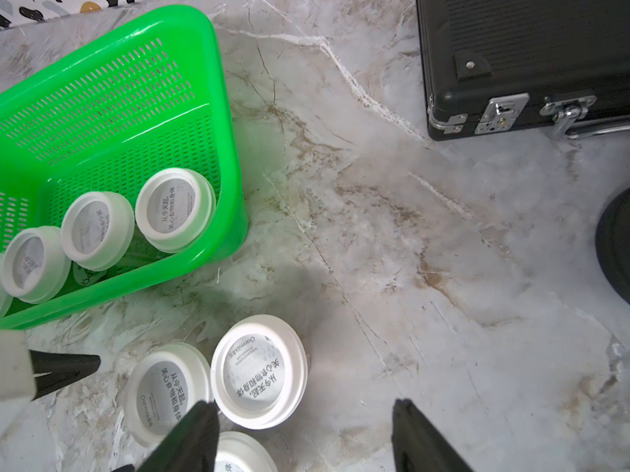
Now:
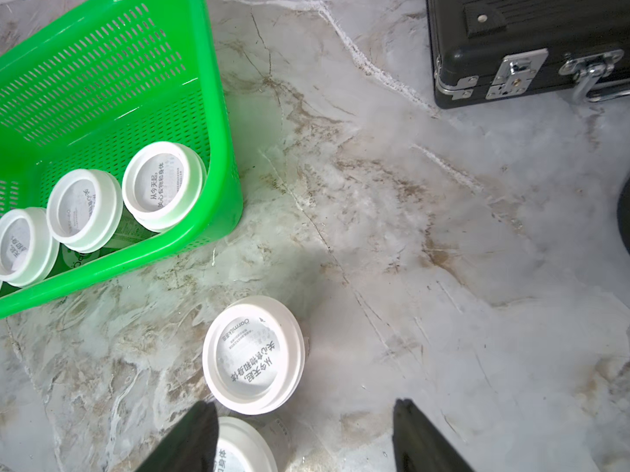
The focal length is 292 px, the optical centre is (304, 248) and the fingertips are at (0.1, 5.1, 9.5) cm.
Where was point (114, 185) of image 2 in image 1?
[126, 207]
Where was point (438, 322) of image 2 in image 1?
[432, 340]
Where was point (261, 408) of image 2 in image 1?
[265, 422]
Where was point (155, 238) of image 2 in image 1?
[167, 259]
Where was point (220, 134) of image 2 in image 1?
[230, 162]
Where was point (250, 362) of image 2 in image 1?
[255, 379]
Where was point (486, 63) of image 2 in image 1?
[474, 103]
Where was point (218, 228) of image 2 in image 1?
[226, 249]
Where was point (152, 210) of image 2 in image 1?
[163, 232]
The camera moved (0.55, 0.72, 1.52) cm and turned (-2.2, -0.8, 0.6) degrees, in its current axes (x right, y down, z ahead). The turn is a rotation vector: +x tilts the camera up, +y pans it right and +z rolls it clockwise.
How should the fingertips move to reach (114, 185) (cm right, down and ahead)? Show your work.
Match in image 1: (126, 207)
Lens distortion: small
Corrected for the turn = (126, 207) rotated by (2.2, 0.8, -0.6) degrees = (130, 198)
Parallax in x = 130 − 114 = 16 px
Pixels from centre = 130 − 304 = -174 px
Depth = (focal length × move right − pixels from centre × move ahead) / parallax = (292 × 0.55 − (-174) × 1.52) / 16 = (160.6 − (-264.48)) / 16 = 425.08 / 16 = 26.6 cm
Right of the camera ≈ -17.4 cm
Down from the camera ≈ -5.3 cm
From the fingertips = (right, down, depth) − fingertips = (-17.4, -5.3, 26.6) − (0.1, 5.1, 9.5) = (-17.5, -10.4, 17.1) cm
If I closed now, would that point be between the fingertips? no
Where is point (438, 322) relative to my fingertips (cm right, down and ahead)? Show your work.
Match in image 1: (432, 340)
Lens distortion: small
Corrected for the turn = (432, 340) rotated by (2.2, 0.8, -0.6) degrees = (436, 327)
Parallax in y = 327 − 322 = 5 px, too small to triangulate
Depth ≈ 23.4 cm
Right of the camera ≈ 10.7 cm
Down from the camera ≈ 5.5 cm
From the fingertips = (right, down, depth) − fingertips = (10.7, 5.5, 23.4) − (0.1, 5.1, 9.5) = (10.6, 0.4, 13.9) cm
If I closed now, would that point be between the fingertips? no
